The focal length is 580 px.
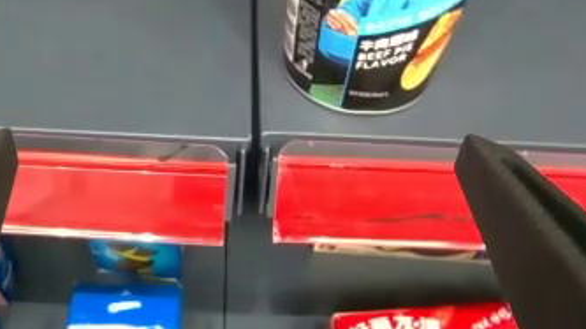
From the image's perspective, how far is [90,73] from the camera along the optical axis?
0.251m

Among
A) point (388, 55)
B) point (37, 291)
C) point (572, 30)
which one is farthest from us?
point (37, 291)

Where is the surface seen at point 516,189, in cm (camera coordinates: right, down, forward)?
(4.0, 0.5, 11.3)

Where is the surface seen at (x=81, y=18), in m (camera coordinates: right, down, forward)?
(-0.104, -0.072, 0.271)

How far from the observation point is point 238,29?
0.278 meters

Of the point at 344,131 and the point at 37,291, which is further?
the point at 37,291

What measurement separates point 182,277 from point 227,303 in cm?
5.7

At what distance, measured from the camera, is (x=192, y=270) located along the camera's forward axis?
2.013ft

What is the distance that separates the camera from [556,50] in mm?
289

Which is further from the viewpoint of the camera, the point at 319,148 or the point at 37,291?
the point at 37,291

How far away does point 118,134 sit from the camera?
0.233 metres

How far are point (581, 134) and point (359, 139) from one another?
9.3 cm

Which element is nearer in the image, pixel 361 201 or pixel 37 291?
pixel 361 201

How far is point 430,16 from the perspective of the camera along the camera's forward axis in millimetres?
218

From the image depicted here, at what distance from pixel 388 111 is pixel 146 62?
10.9 centimetres

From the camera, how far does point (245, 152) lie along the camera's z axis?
0.240 metres

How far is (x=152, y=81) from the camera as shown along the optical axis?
25.2cm

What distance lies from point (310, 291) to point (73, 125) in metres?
0.428

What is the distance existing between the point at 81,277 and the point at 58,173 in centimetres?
37.8

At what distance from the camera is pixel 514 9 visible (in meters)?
0.304

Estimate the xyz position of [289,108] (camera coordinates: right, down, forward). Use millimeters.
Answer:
(-3, -24, 251)

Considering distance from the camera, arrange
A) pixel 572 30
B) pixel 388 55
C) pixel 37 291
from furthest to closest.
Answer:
1. pixel 37 291
2. pixel 572 30
3. pixel 388 55

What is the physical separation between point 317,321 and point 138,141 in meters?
0.414
